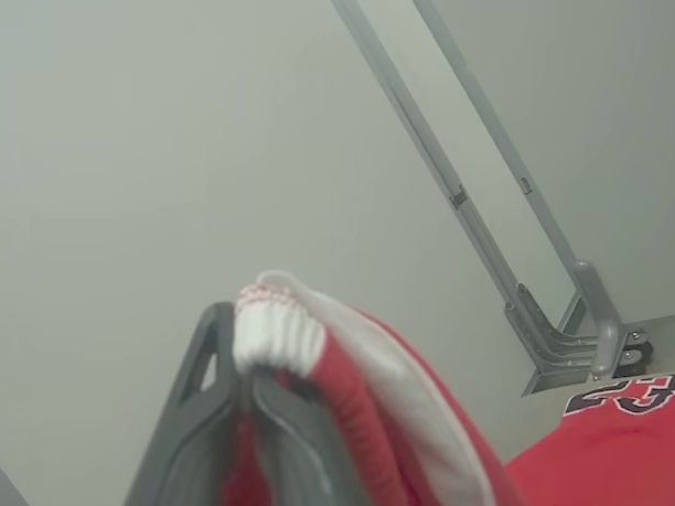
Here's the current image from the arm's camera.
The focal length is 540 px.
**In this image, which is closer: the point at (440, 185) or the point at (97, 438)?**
The closer one is the point at (97, 438).

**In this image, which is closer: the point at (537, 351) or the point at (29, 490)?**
The closer one is the point at (29, 490).

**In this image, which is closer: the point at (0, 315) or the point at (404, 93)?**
The closer one is the point at (0, 315).

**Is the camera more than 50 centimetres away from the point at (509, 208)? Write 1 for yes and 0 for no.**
1

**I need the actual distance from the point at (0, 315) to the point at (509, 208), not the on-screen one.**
About 92.4 centimetres apart.

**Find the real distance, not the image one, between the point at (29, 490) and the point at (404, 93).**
Around 92.6 centimetres.

